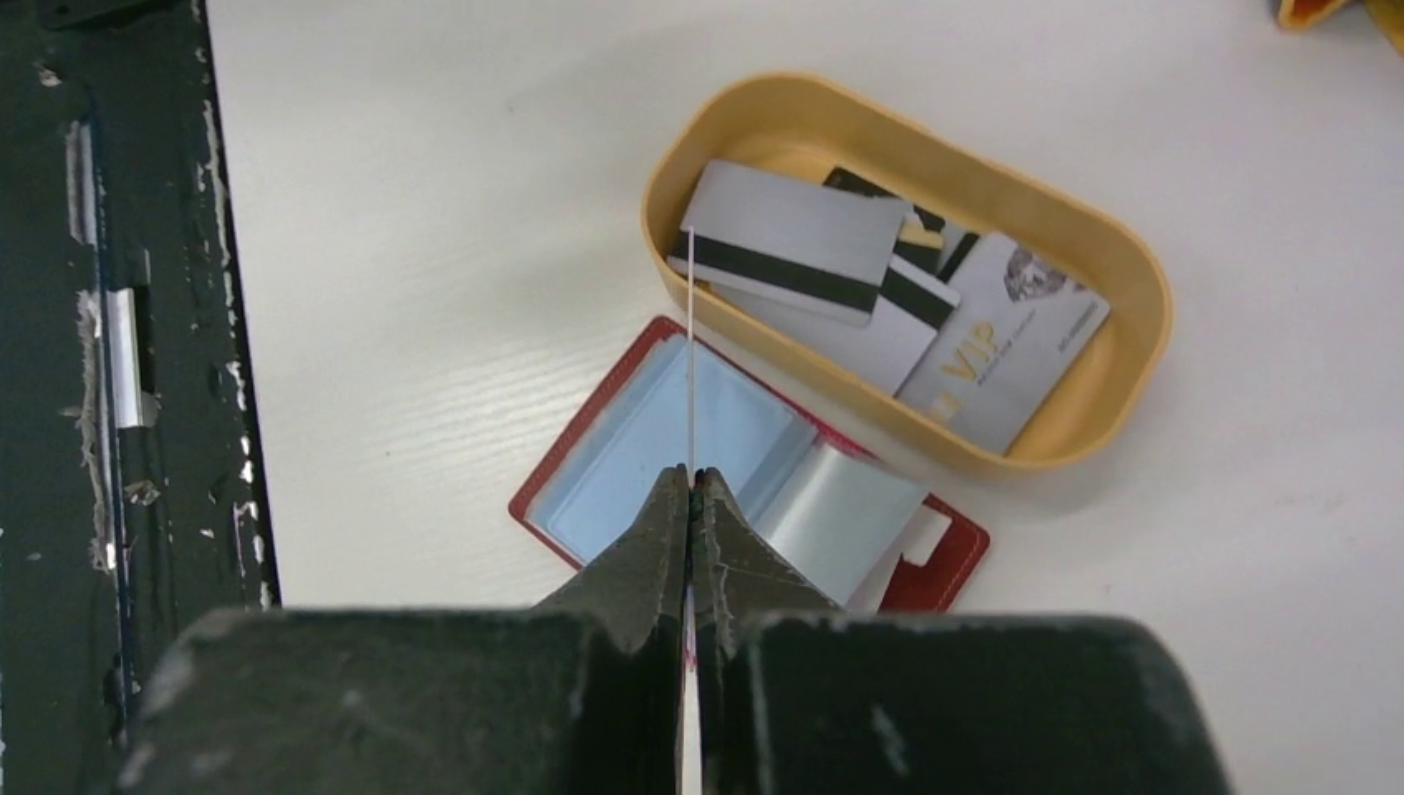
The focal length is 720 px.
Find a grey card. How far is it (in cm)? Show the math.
Position in the image: (792, 239)
Edge pixels: (688, 208), (887, 265)
Size in the image = sqrt((887 - 688)**2 + (265 - 208)**2) = 207 px
Actual size ~ 8.5 cm
Distance from the camera = focal length * actual size / size in the image = 720 * 8.5 / 207 = 29.6 cm
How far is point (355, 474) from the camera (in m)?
0.301
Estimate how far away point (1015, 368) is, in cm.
27.3
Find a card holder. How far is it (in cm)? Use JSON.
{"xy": [812, 487], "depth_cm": 27.6}
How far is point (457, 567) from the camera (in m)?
0.286
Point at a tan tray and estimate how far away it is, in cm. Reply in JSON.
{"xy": [792, 125], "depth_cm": 30.2}
